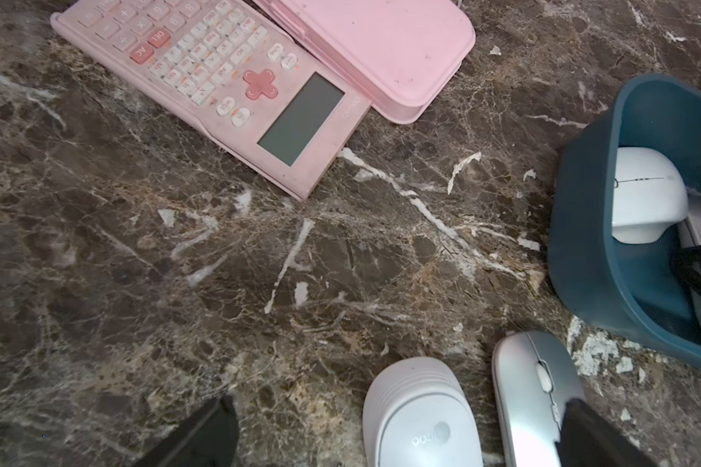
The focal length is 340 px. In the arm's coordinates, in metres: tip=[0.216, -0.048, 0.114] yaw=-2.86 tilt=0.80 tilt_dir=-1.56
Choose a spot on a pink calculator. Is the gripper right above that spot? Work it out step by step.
Pink calculator: at (215, 63)
Going straight down, the gripper lands at: (345, 374)
Error right in the image ≈ -0.086 m
Error up in the image ≈ 0.161 m
Image right, in the arm's axes = (cos(yaw), sin(yaw)) = (cos(-2.86), sin(-2.86)) = (-0.961, -0.278)
Image up, in the arm's axes = (-sin(yaw), cos(yaw)) = (0.278, -0.961)
Move = error right · image right + error up · image up = -0.086 · (-0.961, -0.278) + 0.161 · (0.278, -0.961) = (0.127, -0.131) m
Goal = tip + move = (0.216, -0.048) + (0.127, -0.131) = (0.343, -0.179) m
Distance to move = √(0.127² + (-0.131)²) = 0.182 m
Lined up (within 0.02 m)? 0.182 ≥ 0.02, so no
